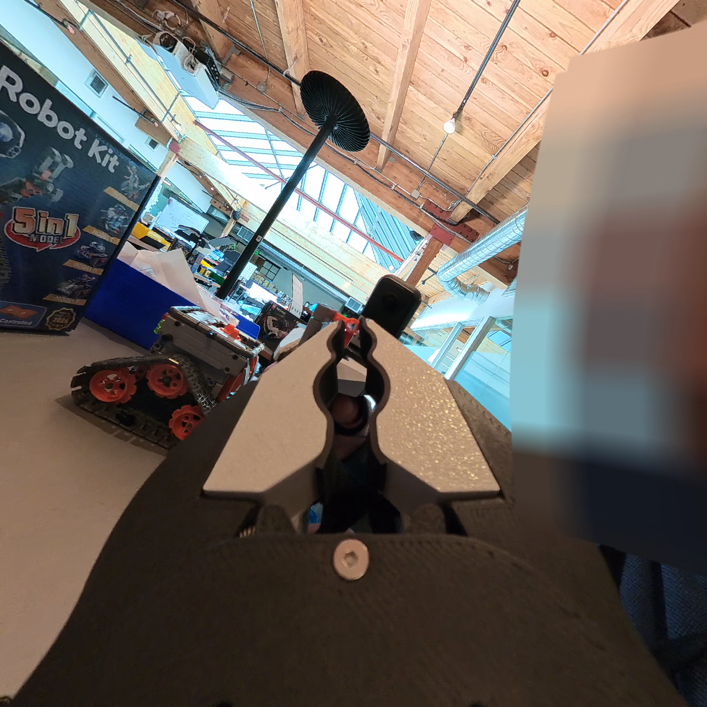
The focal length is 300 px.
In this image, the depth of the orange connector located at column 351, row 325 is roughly 5.7 in.
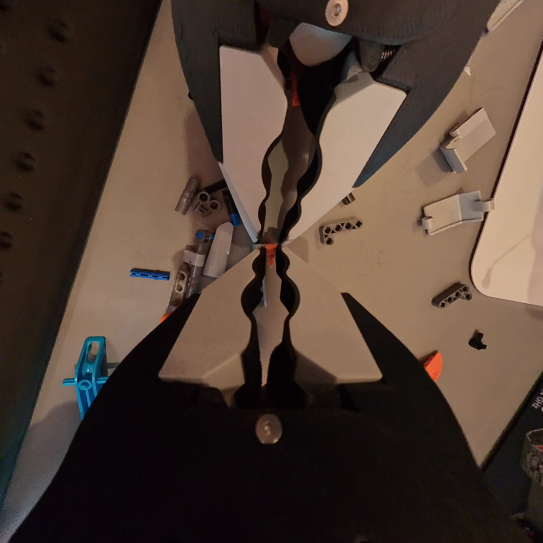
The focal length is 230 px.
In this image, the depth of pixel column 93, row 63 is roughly 4.6 in.
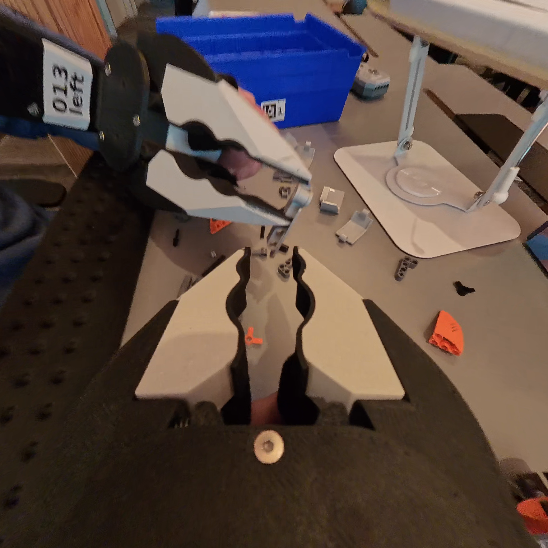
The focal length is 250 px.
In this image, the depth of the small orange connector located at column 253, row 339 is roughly 8.5 in.
